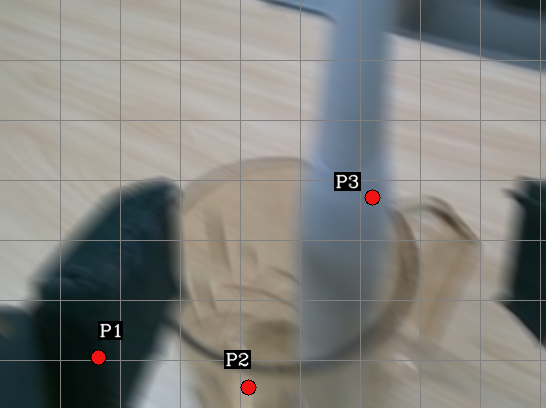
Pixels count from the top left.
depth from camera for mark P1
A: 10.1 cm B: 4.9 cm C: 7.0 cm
C
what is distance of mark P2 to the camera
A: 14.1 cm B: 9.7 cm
A
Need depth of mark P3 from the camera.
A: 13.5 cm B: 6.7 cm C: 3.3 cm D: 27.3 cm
A
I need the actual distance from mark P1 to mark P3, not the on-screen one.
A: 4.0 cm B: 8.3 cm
B
